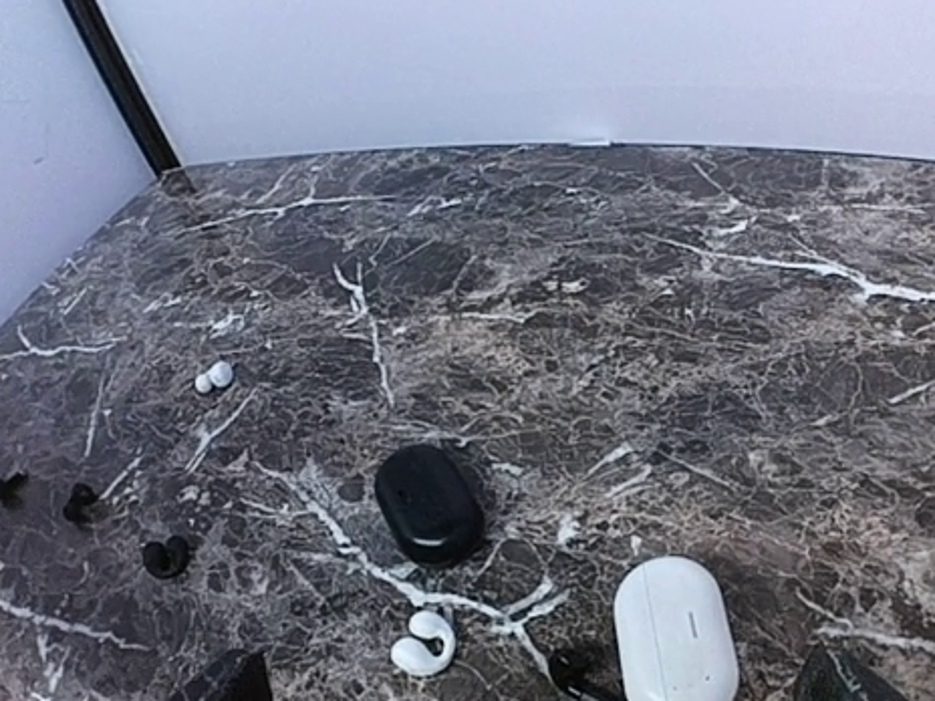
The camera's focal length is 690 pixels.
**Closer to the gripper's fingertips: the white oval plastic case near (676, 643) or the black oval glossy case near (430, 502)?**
the white oval plastic case

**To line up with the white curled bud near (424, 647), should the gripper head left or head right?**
left

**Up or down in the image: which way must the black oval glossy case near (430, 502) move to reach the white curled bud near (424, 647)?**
down

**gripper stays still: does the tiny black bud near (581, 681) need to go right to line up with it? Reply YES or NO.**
NO

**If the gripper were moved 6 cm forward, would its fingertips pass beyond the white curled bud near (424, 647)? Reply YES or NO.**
NO

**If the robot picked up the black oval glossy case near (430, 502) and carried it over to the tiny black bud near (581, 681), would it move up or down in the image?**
down

